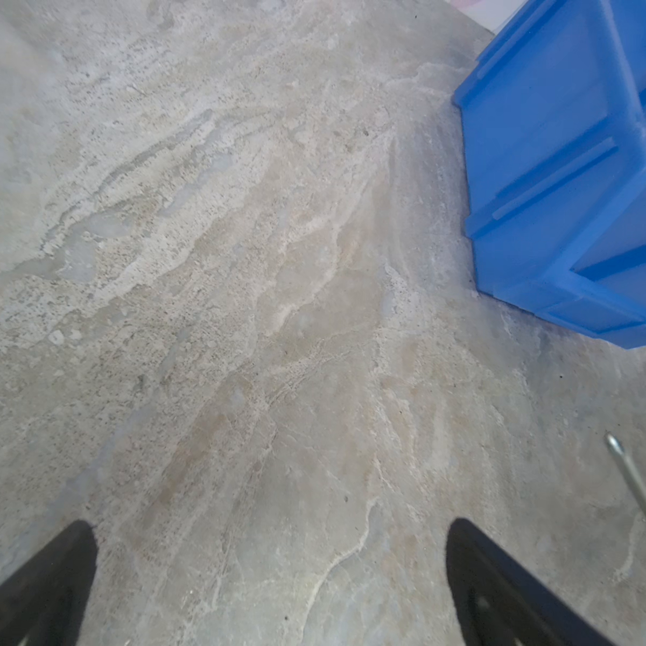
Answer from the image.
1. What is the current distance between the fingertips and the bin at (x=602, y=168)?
25 cm
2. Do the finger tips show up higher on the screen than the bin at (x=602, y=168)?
no
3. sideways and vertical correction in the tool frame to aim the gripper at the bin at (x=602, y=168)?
right by 18 cm; up by 7 cm
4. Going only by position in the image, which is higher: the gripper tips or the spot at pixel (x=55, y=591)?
the gripper tips
